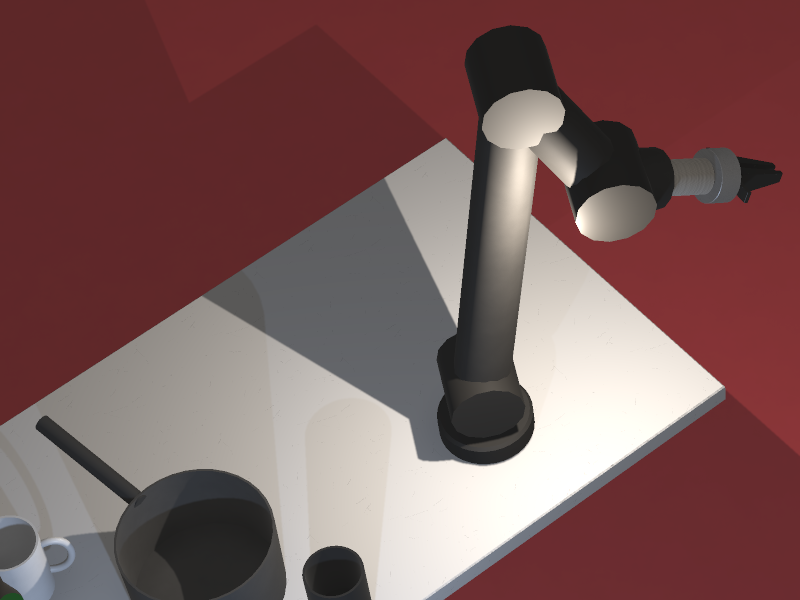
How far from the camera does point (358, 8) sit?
5161mm

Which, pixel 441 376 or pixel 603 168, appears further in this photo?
pixel 441 376

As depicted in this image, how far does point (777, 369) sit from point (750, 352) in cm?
5.6

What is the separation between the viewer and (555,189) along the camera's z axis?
4827mm

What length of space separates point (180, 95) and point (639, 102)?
83.9cm

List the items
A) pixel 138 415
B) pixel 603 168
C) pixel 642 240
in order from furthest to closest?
pixel 642 240, pixel 138 415, pixel 603 168

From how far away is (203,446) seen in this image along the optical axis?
3.615 metres

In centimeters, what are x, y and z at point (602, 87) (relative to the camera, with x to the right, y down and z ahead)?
(36.3, -38.0, 496.6)

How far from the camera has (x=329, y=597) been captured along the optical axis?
333.2 centimetres

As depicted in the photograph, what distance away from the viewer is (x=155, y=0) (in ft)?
17.178

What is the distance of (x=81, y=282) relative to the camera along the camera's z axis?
4.816 meters

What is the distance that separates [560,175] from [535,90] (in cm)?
13.7

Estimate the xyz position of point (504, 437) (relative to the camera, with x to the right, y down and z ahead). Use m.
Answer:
(0.133, 0.175, 3.526)

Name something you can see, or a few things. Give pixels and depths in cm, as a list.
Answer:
- pot (188, 532): 352.7 cm

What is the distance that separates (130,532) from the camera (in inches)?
135.67

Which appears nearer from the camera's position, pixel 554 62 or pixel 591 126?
pixel 591 126

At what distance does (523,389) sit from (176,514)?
1.552ft

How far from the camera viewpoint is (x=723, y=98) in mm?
4916
